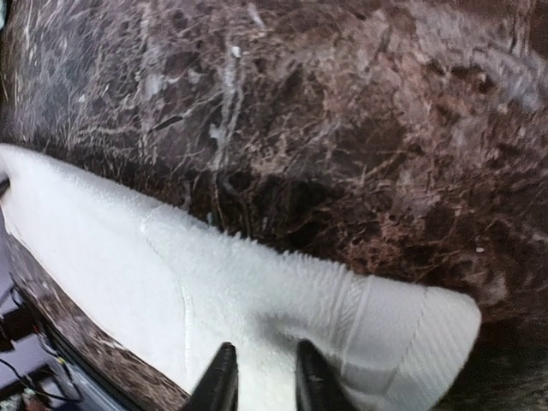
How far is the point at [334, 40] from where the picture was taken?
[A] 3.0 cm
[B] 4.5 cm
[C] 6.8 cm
C
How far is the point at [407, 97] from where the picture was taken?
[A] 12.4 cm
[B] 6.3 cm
B
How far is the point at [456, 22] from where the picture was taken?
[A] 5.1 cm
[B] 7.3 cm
A
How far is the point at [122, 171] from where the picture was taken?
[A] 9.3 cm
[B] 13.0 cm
B
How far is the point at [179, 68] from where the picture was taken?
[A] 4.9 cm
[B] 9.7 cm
B
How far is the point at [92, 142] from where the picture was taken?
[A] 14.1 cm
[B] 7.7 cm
A
